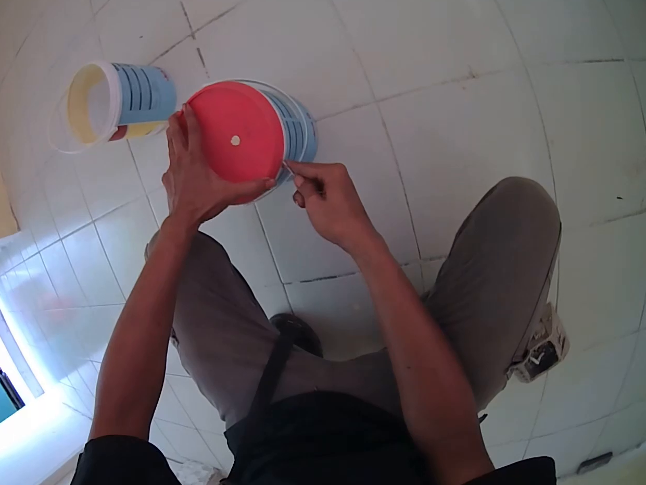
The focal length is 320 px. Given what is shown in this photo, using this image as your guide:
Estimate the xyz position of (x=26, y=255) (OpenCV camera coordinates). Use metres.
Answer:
(-1.539, 0.064, 1.144)

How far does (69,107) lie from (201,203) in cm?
45.5

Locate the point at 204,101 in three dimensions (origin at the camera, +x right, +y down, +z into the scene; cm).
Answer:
(-16.4, -20.9, 41.2)

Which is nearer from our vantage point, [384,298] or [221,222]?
[384,298]

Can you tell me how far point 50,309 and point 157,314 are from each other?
5.131 ft

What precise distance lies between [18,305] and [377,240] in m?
2.441

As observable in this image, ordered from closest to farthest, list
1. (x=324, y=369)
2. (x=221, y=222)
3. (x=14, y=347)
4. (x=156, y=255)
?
(x=156, y=255)
(x=324, y=369)
(x=221, y=222)
(x=14, y=347)

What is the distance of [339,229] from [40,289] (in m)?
1.745

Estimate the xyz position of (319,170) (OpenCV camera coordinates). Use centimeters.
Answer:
(-0.3, -8.7, 38.4)

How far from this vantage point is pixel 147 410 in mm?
294

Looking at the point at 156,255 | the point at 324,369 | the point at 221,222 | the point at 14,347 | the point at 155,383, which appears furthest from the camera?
the point at 14,347

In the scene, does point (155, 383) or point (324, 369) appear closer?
point (155, 383)

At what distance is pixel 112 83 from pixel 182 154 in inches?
9.91

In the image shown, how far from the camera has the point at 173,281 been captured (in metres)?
0.364

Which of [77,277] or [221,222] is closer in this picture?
[221,222]

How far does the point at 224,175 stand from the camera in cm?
44.7

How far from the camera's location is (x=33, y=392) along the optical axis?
1845 mm

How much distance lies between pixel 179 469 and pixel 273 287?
1.215 m

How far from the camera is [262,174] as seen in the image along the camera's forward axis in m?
0.424

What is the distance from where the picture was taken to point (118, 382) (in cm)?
26.7

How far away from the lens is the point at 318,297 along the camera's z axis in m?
0.698

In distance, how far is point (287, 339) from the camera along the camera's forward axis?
44.0cm

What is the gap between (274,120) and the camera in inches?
15.68
